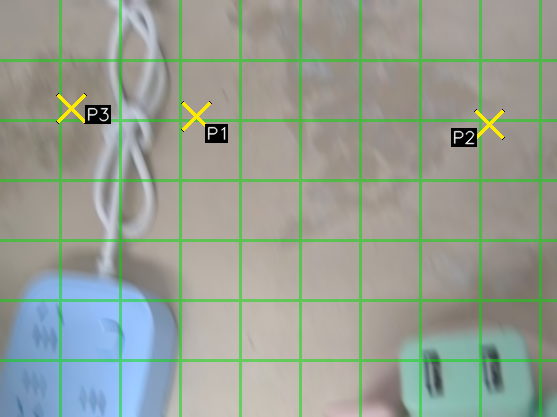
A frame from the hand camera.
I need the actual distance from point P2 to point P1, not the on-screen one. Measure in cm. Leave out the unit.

16.3

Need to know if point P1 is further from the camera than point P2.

yes

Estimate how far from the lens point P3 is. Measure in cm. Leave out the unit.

39.0

